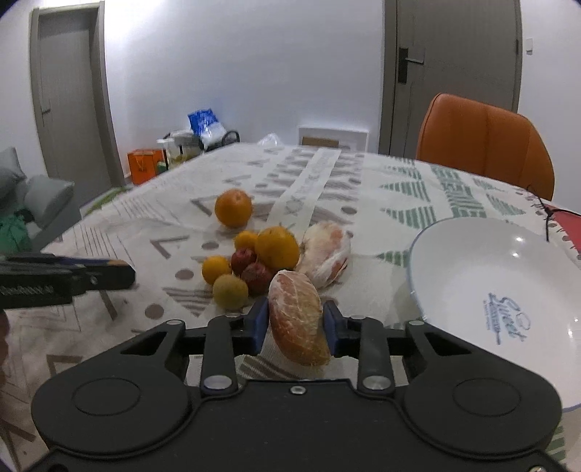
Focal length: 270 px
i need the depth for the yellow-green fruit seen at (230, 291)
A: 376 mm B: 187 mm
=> B
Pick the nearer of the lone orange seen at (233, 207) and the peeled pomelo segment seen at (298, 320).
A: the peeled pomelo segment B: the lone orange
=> A
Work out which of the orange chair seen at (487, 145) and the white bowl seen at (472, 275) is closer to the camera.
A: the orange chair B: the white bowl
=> B
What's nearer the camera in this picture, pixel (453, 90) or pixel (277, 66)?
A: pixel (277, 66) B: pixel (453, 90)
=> B
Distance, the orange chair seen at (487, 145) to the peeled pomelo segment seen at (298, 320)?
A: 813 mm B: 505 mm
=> A
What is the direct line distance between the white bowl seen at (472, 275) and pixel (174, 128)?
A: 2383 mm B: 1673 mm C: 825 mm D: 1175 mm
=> A
